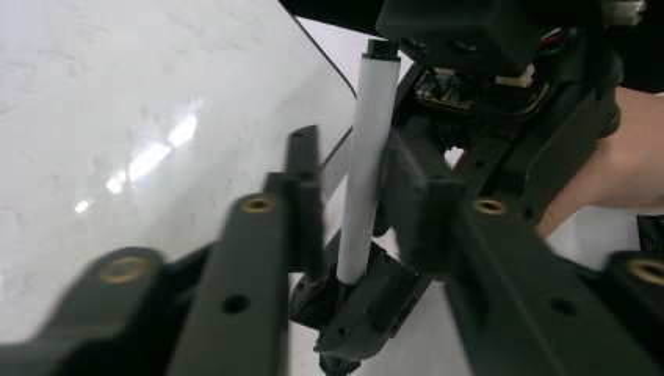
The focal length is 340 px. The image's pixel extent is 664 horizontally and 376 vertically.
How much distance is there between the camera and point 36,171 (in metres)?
0.152

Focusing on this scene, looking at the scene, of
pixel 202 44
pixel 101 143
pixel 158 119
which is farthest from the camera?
pixel 202 44

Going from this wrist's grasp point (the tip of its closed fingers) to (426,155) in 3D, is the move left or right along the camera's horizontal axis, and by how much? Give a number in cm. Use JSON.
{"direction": "right", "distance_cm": 1.9}

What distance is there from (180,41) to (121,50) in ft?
0.119

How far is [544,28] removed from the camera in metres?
0.096

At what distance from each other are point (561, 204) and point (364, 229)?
0.072 m

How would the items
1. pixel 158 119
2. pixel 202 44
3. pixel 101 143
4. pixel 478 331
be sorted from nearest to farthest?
pixel 478 331
pixel 101 143
pixel 158 119
pixel 202 44

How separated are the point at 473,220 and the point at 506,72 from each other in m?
0.057

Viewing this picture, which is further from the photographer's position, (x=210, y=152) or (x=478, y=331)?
(x=210, y=152)

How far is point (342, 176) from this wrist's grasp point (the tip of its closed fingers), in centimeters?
18.2

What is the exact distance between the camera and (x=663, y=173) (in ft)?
0.408

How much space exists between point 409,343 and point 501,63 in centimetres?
16.5

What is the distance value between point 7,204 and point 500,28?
19.6cm

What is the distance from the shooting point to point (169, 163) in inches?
7.38

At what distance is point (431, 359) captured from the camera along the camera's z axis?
0.195 m

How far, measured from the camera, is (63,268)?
0.486 ft

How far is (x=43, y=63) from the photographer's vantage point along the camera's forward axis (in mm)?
164

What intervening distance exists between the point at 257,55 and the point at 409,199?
0.670 ft

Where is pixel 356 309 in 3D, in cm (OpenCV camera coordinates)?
(0.8, 3.9, 10.9)

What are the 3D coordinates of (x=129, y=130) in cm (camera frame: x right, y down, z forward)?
(-10.8, -3.1, 17.9)

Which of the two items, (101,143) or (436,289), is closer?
(101,143)

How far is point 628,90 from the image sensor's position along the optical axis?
0.121m

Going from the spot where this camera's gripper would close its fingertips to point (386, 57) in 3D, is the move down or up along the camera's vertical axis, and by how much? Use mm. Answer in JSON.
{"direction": "up", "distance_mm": 32}

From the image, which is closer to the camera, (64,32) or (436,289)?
(64,32)

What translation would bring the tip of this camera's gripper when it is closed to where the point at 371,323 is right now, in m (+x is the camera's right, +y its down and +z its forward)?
(0.008, 0.049, 0.004)

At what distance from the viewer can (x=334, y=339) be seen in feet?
0.359

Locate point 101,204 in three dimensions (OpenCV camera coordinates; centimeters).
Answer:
(-11.2, 0.8, 16.3)
